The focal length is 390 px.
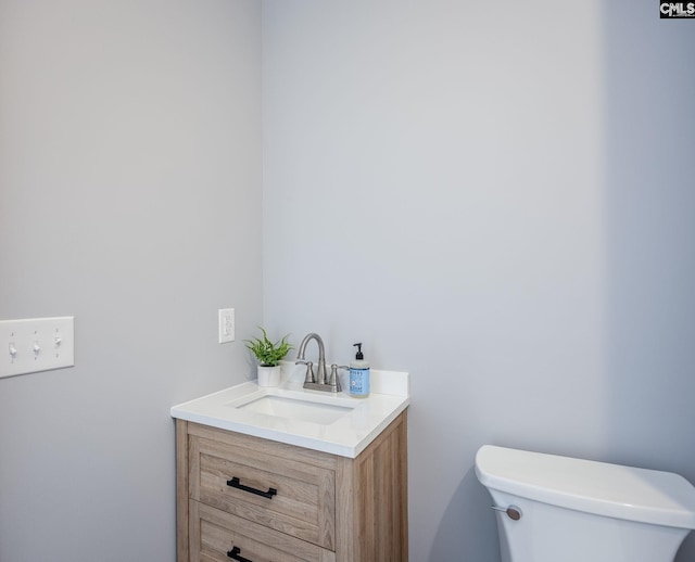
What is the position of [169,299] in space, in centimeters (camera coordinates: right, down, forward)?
(-55, 6, 122)

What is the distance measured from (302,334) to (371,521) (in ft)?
2.28

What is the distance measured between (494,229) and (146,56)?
1157 millimetres

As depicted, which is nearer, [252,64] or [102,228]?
[102,228]

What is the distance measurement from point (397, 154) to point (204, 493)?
124 centimetres

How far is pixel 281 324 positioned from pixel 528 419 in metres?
0.92

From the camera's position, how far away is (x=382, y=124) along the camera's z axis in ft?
4.53

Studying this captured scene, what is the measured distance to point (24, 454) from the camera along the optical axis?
891 mm

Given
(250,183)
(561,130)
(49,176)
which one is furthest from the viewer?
(250,183)

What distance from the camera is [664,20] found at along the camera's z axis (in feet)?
3.43

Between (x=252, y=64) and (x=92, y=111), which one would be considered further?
(x=252, y=64)

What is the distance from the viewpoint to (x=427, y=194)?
131 cm

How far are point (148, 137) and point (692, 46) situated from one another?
150 cm

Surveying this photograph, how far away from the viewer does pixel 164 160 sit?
121cm

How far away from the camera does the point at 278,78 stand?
5.19 ft

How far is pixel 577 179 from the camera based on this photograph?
1.12 m

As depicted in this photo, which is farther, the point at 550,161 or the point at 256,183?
the point at 256,183

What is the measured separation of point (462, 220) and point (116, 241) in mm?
1016

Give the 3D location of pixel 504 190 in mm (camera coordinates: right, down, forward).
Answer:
(479, -277, 1205)

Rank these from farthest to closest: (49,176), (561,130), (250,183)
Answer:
(250,183) → (561,130) → (49,176)

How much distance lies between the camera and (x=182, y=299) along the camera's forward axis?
1266 mm

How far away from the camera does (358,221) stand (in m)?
1.42

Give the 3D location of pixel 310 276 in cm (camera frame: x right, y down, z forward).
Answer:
(-14, -2, 151)
